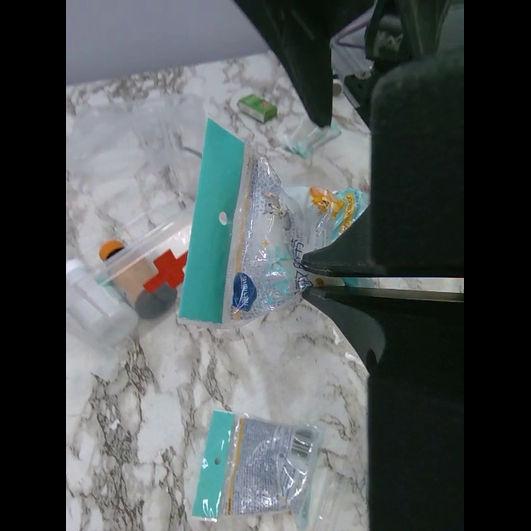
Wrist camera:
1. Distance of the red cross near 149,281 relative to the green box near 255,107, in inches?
14.4
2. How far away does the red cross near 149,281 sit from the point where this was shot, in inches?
11.6
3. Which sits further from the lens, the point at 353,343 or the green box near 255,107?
green box near 255,107
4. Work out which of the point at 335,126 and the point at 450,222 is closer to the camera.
point at 450,222
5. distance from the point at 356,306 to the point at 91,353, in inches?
12.9
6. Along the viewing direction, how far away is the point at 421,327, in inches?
2.0
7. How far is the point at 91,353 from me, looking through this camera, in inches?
12.9
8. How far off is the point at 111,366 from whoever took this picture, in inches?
12.6
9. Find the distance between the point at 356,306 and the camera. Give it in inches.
3.4
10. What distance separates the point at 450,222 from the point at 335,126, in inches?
21.2
